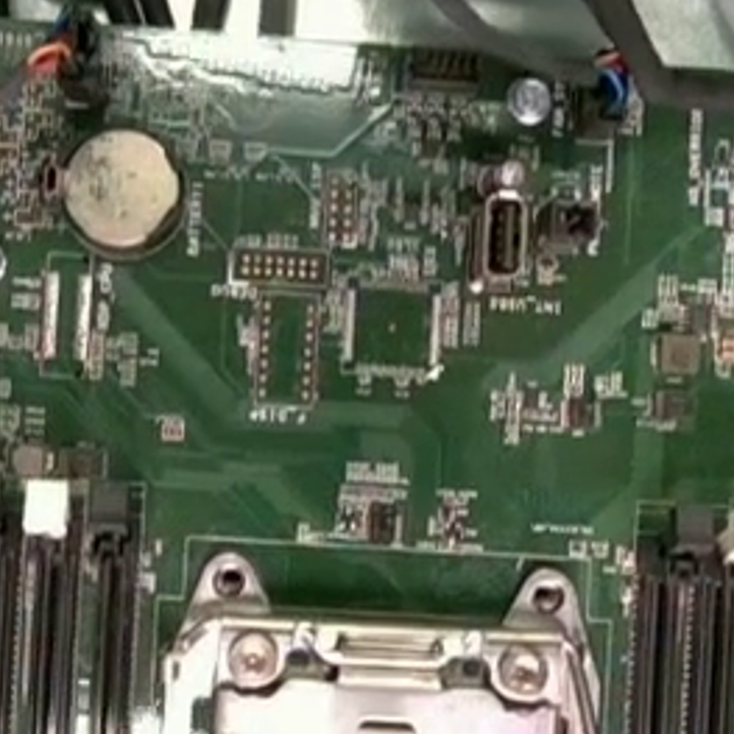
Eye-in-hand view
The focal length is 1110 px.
Q1. Estimate the real-world distance between the silver cpu cover seen at (367, 685) and the coin battery seen at (121, 191).
a: 9.3 centimetres
b: 2.1 centimetres
c: 1.0 centimetres
d: 4.4 centimetres
A1. a

Q2. Estimate the coin battery's real width, not how big it looks in the image.
A2. 2.1 centimetres.

Q3. Estimate how far from the lens the silver cpu cover is.
a: 31.6 centimetres
b: 53.4 centimetres
c: 18.7 centimetres
A3. c

